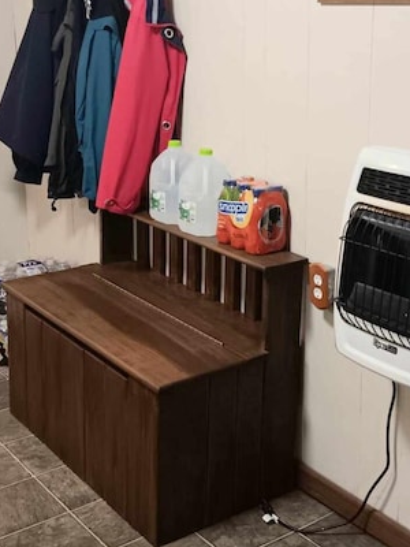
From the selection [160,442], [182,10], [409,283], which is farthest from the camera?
[182,10]

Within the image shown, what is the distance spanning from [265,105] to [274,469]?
110cm

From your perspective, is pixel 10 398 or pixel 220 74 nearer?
pixel 220 74

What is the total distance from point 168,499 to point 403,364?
2.71 feet

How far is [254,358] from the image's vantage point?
8.84 ft

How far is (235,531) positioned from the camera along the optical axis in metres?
2.74

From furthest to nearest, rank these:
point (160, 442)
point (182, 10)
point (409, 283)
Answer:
1. point (182, 10)
2. point (160, 442)
3. point (409, 283)

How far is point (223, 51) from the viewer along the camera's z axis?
2.92 m

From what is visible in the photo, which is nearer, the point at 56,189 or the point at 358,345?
the point at 358,345

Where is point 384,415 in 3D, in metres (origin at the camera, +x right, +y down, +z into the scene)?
(0.50, 0.39, 2.60)

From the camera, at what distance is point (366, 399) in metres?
2.65

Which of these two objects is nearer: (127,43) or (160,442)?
(160,442)

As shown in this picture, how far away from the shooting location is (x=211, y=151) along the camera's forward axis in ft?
9.88

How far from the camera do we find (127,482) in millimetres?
2753

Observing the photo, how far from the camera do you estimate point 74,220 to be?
12.9 feet

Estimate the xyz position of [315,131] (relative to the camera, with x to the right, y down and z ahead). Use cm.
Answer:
(31, -40, 263)

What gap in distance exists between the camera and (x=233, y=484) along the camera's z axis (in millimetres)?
2776

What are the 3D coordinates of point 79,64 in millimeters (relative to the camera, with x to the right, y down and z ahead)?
(-450, -752, 3355)

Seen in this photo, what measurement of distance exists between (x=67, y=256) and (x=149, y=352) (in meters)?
1.41

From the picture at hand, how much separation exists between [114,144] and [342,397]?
1.15 metres

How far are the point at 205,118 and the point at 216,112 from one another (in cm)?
7

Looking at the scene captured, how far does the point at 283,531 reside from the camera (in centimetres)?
274

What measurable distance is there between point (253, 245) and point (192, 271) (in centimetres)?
50
